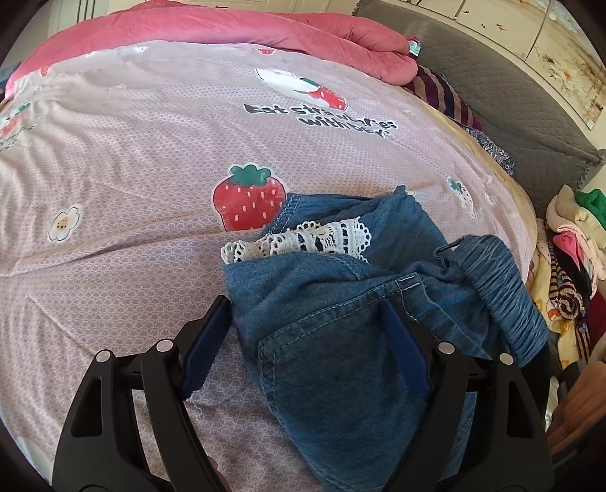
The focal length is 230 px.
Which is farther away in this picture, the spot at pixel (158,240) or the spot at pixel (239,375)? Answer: spot at pixel (158,240)
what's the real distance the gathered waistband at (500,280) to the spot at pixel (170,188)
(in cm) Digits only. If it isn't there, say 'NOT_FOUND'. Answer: 22.3
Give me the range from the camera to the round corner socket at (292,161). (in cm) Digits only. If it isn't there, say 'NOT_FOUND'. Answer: NOT_FOUND
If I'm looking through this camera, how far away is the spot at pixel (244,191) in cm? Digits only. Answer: 16.8
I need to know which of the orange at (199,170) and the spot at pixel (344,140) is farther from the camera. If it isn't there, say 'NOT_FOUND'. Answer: NOT_FOUND
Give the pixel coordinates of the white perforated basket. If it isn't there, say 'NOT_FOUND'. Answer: NOT_FOUND
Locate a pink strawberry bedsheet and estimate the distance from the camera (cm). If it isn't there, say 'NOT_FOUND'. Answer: (133,151), 15.3 centimetres
